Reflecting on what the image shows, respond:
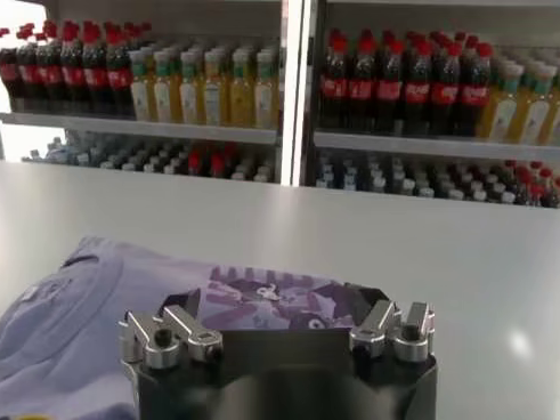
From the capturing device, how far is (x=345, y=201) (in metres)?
0.509

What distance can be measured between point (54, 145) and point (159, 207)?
1.101 metres

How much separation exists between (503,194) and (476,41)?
1.406ft

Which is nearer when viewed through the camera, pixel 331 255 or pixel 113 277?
pixel 113 277

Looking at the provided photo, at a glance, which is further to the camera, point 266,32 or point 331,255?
point 266,32

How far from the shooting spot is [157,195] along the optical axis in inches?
19.69

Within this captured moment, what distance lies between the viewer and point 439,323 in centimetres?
31.6

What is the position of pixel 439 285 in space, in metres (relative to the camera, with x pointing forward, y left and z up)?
(0.359, -0.151, -0.072)

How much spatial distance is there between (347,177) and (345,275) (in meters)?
0.823

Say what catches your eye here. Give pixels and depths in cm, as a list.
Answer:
- T-shirt [80, 332]: 26.0 cm

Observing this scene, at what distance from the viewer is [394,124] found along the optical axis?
1033 mm

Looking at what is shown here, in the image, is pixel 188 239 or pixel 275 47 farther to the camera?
pixel 275 47

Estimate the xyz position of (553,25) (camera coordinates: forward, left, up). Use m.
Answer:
(1.193, -0.852, 0.574)

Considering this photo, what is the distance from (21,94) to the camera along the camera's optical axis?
3.666 ft

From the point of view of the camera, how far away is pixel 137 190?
1.689ft

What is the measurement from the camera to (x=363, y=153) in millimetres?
1289

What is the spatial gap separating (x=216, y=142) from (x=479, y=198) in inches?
32.47

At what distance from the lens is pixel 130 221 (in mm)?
439
